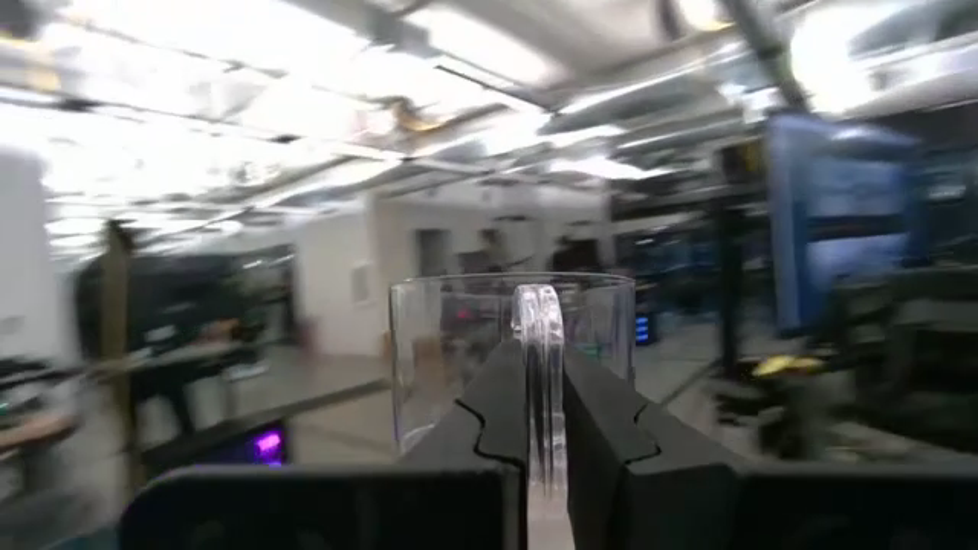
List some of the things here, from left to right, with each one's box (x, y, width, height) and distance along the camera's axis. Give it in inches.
1. desk: [0, 368, 81, 86]; 77.0 in
2. wooden post: [101, 222, 43, 273]; 91.2 in
3. black computer with purple light: [142, 411, 148, 67]; 89.7 in
4. blue monitor screen: [766, 113, 159, 222]; 40.7 in

